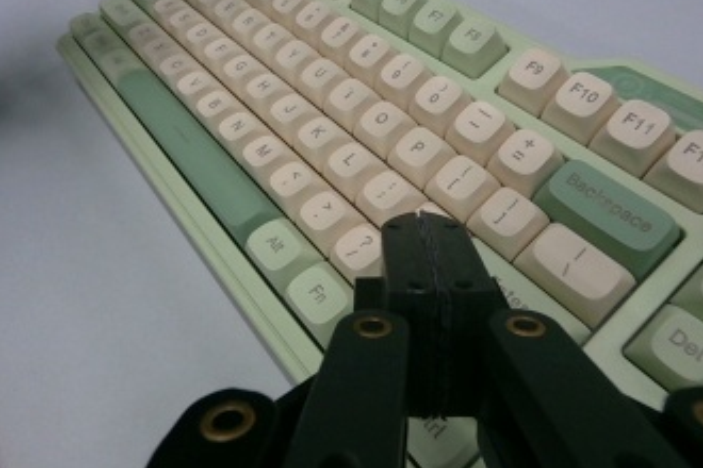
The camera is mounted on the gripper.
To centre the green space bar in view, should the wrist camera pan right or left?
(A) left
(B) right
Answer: A
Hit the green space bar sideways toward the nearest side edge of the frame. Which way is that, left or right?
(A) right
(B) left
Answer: B
